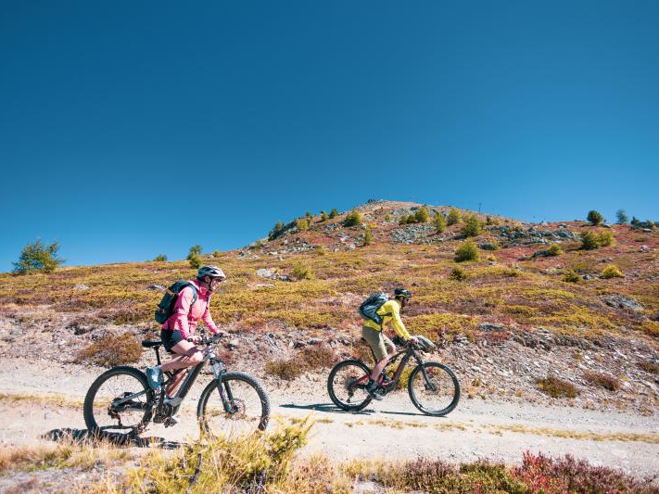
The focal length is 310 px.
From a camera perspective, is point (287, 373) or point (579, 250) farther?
point (579, 250)

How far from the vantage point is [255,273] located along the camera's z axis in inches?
1358

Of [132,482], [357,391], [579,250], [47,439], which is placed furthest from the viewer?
[579,250]

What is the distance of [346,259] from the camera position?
142ft

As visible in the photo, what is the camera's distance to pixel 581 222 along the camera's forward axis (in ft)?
223

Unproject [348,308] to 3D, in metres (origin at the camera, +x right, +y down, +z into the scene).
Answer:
(1.27, 3.90, 19.40)

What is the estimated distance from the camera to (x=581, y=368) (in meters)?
12.8

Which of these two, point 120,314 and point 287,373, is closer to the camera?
point 287,373

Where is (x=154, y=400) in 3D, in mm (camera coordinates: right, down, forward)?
(-3204, 2836, 5729)

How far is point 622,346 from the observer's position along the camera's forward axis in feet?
47.0

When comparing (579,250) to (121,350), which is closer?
(121,350)

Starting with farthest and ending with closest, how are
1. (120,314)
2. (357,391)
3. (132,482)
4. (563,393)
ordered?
(120,314) → (563,393) → (357,391) → (132,482)

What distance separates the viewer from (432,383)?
866 centimetres

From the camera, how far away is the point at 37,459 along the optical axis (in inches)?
182

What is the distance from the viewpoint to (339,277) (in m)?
32.8

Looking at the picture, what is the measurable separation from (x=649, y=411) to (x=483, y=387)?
5336 millimetres

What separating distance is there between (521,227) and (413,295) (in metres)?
54.7

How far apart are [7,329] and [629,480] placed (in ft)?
76.5

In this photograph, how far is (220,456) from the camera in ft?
13.2

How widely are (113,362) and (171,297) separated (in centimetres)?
940

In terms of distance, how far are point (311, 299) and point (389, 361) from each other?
530 inches

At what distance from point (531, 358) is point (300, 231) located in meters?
63.5

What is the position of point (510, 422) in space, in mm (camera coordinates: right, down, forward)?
(5356, 5194, 8932)
